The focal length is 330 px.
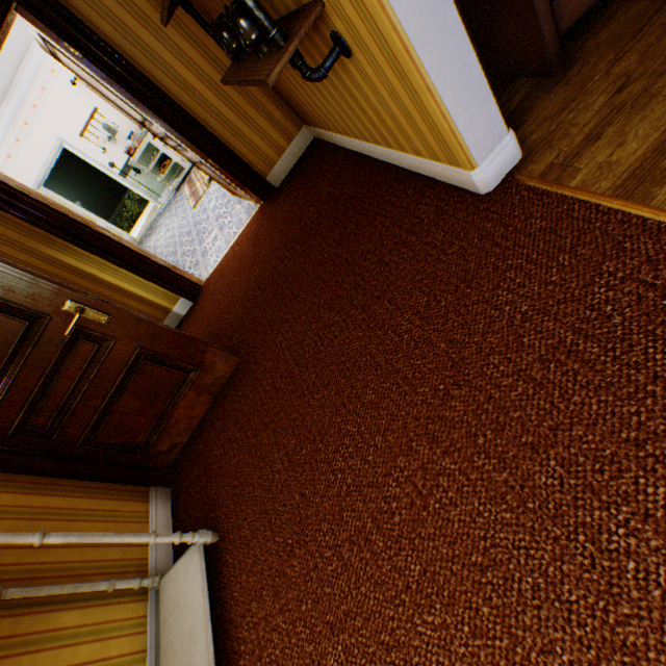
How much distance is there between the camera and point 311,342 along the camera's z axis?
221 cm

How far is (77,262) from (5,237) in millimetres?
547

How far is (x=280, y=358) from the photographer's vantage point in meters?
2.38

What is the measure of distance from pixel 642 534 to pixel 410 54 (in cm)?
170

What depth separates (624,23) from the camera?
1.57m

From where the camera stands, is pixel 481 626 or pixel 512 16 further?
pixel 512 16

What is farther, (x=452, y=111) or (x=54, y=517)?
(x=54, y=517)

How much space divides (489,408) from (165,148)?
8.76 metres

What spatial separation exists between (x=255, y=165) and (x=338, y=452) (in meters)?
3.12

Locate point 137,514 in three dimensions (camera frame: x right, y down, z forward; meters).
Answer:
(-1.39, 1.29, 2.37)

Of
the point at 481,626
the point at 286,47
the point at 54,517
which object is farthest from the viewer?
the point at 54,517

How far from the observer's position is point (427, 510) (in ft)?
4.27

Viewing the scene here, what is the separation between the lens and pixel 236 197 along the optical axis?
15.3ft

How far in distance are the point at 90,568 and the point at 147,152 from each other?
8803mm

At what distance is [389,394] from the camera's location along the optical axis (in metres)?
1.63

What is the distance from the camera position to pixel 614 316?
114 cm

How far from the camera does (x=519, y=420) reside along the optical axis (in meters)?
1.21

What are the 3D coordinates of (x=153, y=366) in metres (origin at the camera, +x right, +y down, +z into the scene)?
(-1.30, 0.25, 2.42)

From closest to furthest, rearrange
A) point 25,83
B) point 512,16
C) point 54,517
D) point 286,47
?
point 286,47 < point 512,16 < point 54,517 < point 25,83

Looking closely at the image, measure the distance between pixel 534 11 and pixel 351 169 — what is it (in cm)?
148

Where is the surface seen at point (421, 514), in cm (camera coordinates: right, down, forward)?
(35, 71, 131)

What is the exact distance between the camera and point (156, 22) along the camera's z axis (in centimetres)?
268

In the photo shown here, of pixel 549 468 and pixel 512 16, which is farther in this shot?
pixel 512 16
